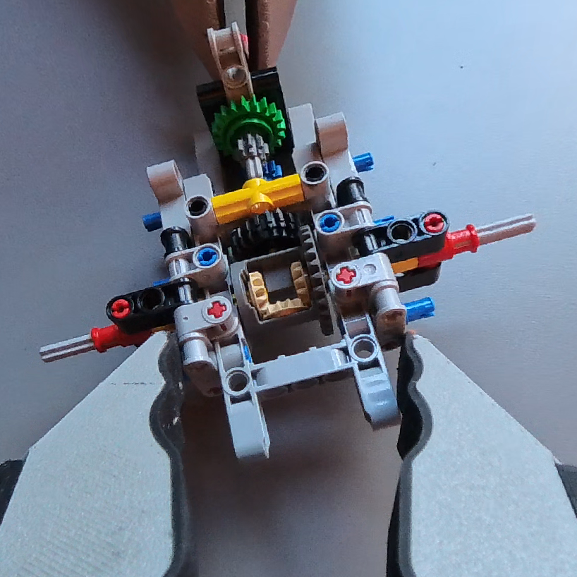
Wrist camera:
Input: Which one's nearer, the point at x=549, y=535 or the point at x=48, y=406?
Output: The point at x=549, y=535
Input: What's the extra depth of the point at x=427, y=336 beyond the point at x=442, y=441? Roughly is fine.
Output: 8 cm
Input: Is it the point at x=121, y=380 or the point at x=283, y=316 that's farther from the camera?
Output: The point at x=283, y=316
Input: Is the point at x=496, y=502 less than 10 cm out from the lens?
Output: Yes
Input: How distant is the point at x=496, y=502 from the point at x=48, y=406? Roughly is fine.
Output: 14 cm
Input: What's the as-the-crow-flies distance from the point at x=427, y=336 to the point at x=442, y=441? Roughly is fine.
Output: 8 cm
